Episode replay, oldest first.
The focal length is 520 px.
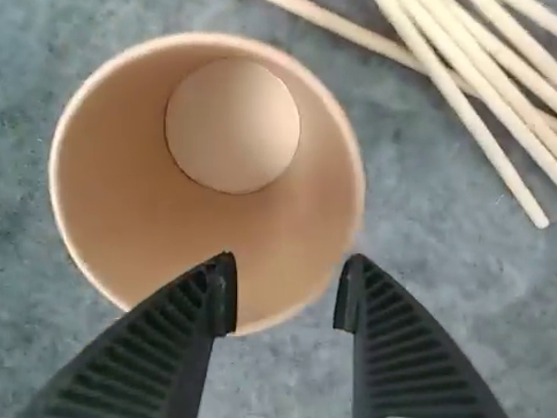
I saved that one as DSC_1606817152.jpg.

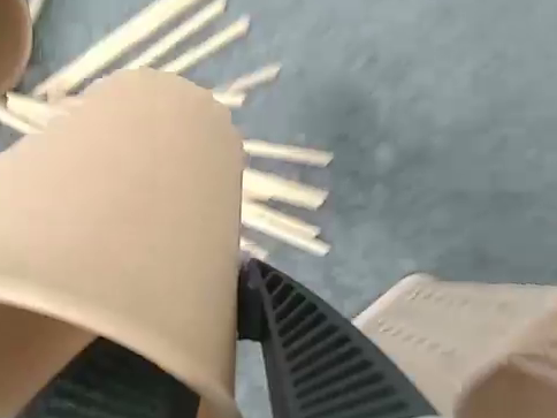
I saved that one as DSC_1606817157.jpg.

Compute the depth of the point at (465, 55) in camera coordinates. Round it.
Roughly 35 cm.
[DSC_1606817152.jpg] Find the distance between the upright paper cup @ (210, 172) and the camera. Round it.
Roughly 22 cm.
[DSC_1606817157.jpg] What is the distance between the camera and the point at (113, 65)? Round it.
Roughly 33 cm.
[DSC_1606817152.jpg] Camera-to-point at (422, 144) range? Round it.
Roughly 22 cm.
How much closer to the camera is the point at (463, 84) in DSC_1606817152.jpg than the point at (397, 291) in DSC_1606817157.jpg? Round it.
12 cm.
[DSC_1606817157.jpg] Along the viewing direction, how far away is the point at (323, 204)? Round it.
Roughly 33 cm.
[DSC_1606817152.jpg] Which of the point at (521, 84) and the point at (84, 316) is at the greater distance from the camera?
The point at (84, 316).
